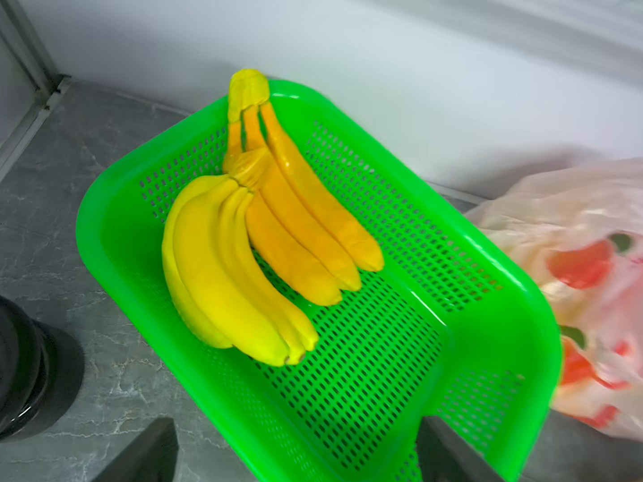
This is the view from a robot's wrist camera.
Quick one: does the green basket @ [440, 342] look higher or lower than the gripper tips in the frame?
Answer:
In the frame, the green basket @ [440, 342] appears higher than the gripper tips.
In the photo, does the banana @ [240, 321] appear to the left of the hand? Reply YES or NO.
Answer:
YES
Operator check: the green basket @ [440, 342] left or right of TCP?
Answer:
From what I can see, right.
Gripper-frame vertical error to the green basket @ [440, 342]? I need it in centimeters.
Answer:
Shift 13.5 centimeters down.
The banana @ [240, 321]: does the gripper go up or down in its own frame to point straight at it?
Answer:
You'd move down.
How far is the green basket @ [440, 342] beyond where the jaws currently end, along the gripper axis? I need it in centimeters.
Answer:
20.1 centimeters from the fingertips.
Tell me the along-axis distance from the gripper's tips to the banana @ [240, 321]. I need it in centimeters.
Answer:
Around 11.5 centimeters forward.
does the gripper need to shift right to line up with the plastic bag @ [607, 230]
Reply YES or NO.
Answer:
YES
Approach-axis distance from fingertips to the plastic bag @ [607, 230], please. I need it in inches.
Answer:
About 7.0 inches.
